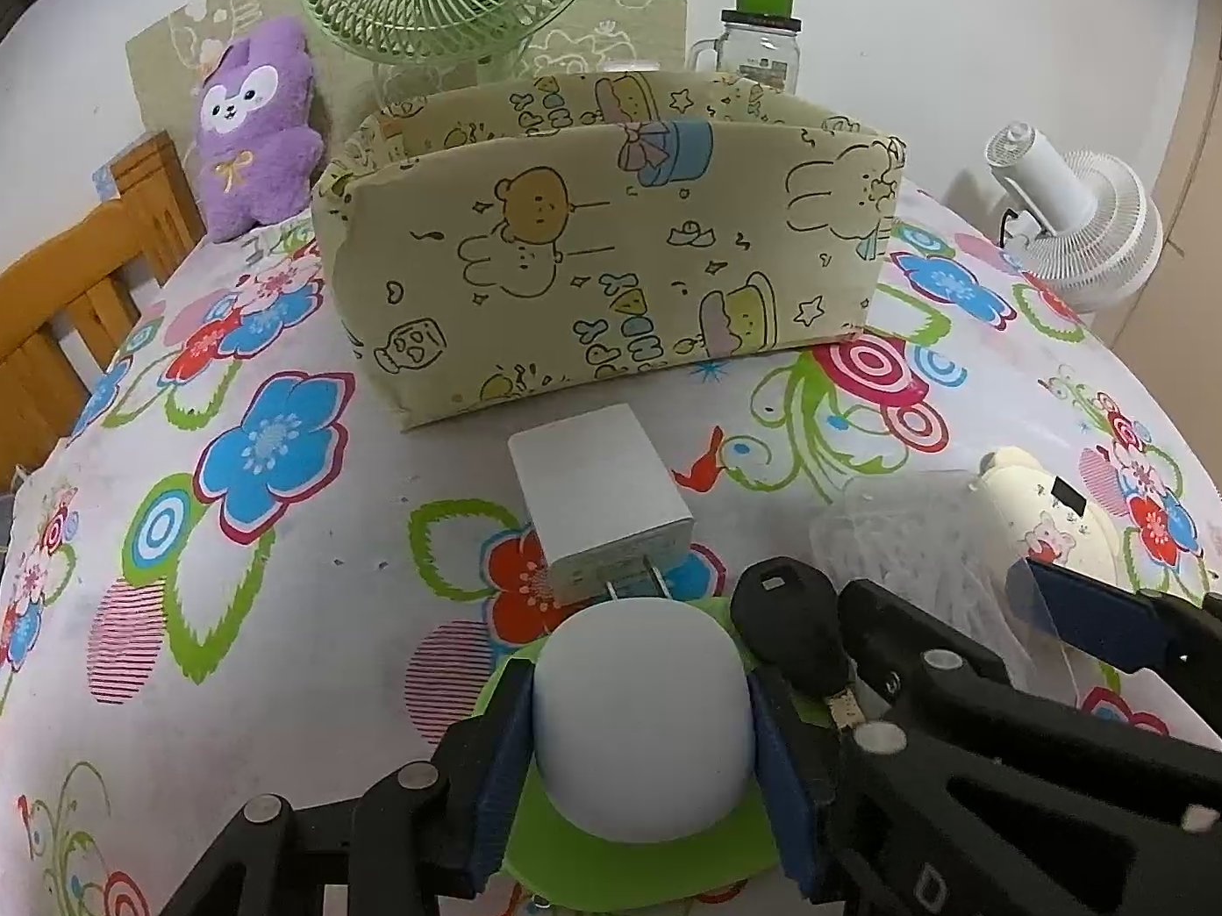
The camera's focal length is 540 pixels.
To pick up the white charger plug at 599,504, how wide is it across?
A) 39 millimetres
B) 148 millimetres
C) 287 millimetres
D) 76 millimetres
A) 39 millimetres
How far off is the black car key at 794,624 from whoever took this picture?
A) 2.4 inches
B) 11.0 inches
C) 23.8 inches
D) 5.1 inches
D) 5.1 inches
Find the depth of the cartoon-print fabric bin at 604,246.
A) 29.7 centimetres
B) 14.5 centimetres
B) 14.5 centimetres
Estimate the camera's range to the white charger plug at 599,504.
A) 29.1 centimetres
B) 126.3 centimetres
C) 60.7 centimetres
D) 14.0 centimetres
D) 14.0 centimetres
